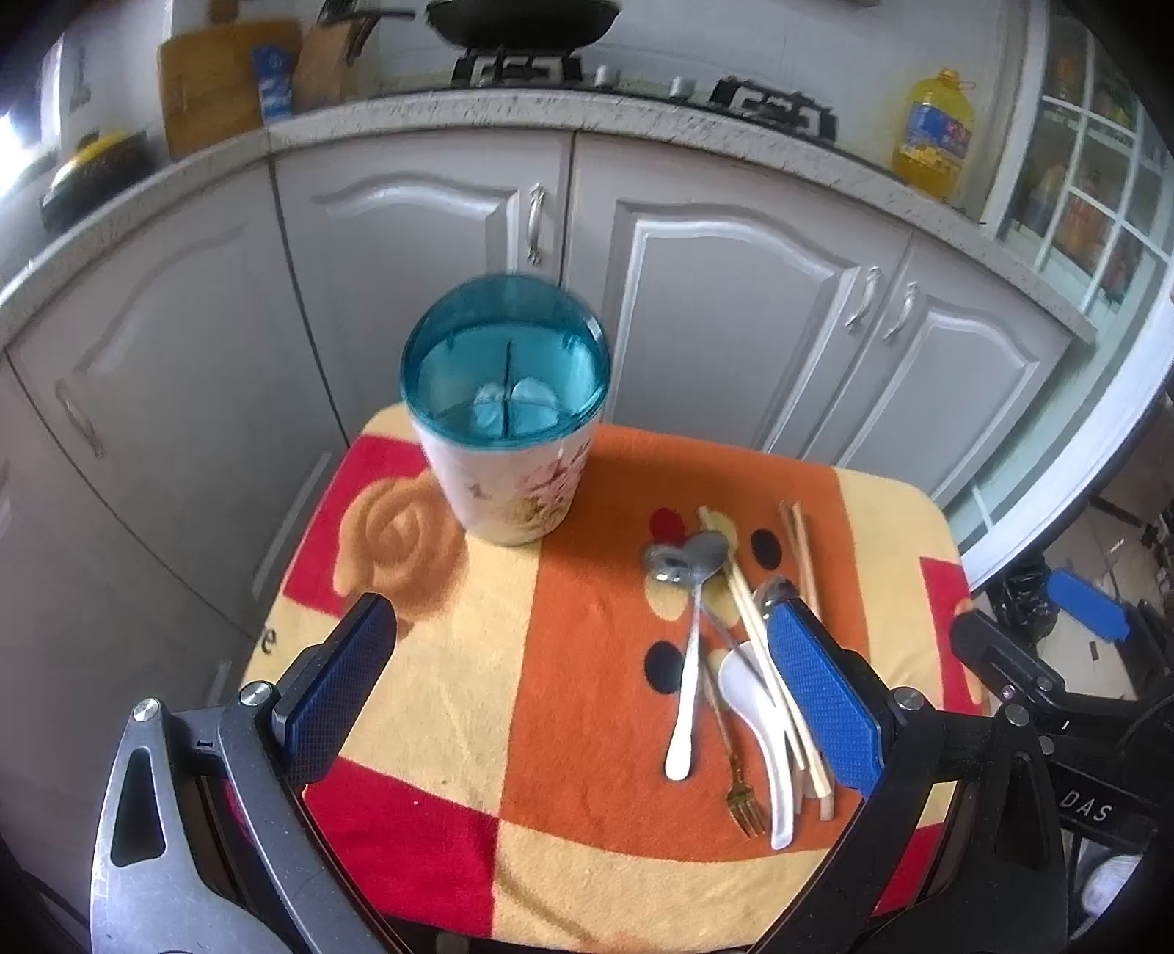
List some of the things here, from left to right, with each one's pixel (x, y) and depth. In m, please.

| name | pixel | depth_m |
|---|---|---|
| silver metal spoon | [664, 563] | 0.312 |
| silver metal spoon | [704, 554] | 0.306 |
| white ceramic spoon | [738, 685] | 0.253 |
| gold fork | [742, 803] | 0.208 |
| silver metal spoon | [775, 589] | 0.285 |
| wooden chopstick | [792, 519] | 0.347 |
| wooden chopstick | [806, 753] | 0.220 |

